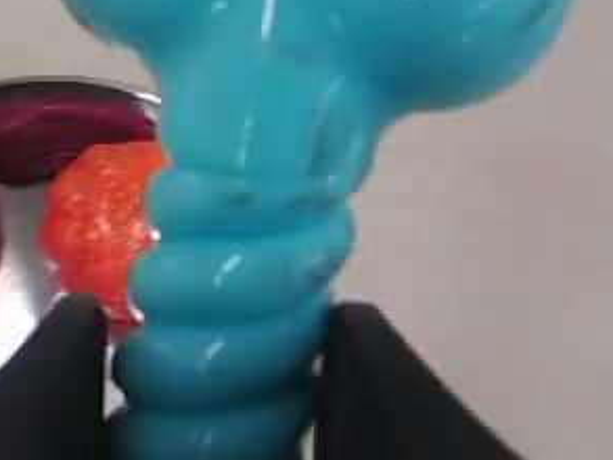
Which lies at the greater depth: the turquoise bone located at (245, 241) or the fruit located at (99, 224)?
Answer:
The fruit.
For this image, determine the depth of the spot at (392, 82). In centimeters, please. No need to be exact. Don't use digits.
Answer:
Eleven centimetres.
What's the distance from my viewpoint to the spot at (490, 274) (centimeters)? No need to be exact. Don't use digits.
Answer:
Fifty-four centimetres.
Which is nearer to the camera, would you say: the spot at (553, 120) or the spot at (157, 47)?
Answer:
The spot at (157, 47).
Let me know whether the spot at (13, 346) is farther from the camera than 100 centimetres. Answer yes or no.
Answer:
No.
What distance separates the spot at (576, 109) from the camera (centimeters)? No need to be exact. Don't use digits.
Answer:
Fifty-nine centimetres.
